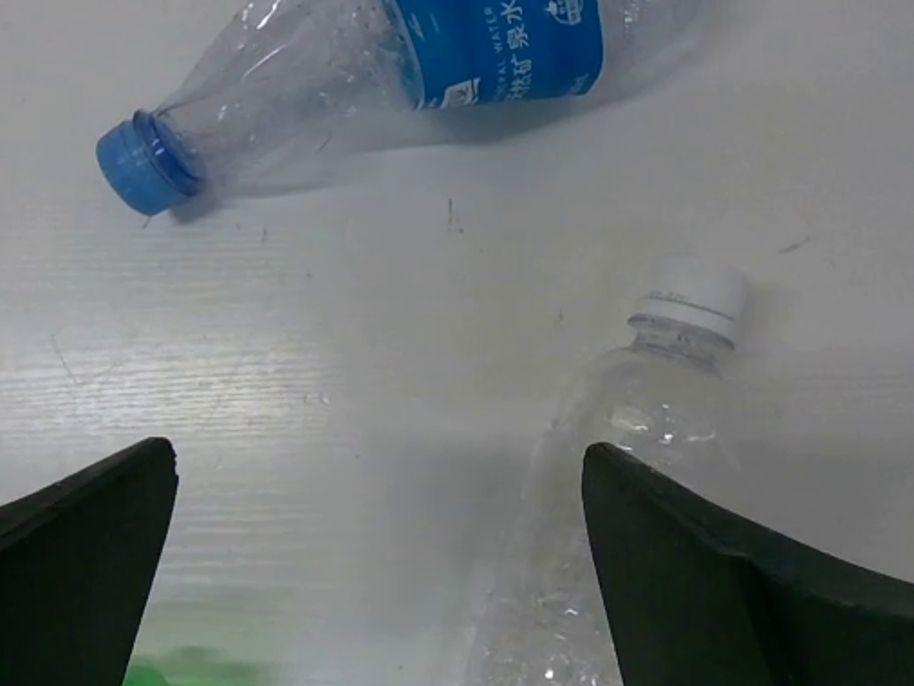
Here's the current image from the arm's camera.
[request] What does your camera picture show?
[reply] It shows two clear plastic bottles lying on a whitish surface, with my dark gripper fingers in the lower part of the view and a bit of something green at the bottom left.
[request] How far is the blue-capped bottle at x=423, y=47 from my fingertips? Measure in centimetres. Tell me briefly.
[reply] Distance is 12.9cm.
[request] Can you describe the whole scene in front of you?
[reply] Two clear plastic bottles lie on a pale, scuffed surface, one with a blue cap and blue label and the other with a white cap. Two dark gripper fingers reach in from the lower left and right, the right one partly covering the white-capped bottle. Something green shows at the bottom left edge.
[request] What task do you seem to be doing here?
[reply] I seem to be picking up plastic bottles from a pale surface.
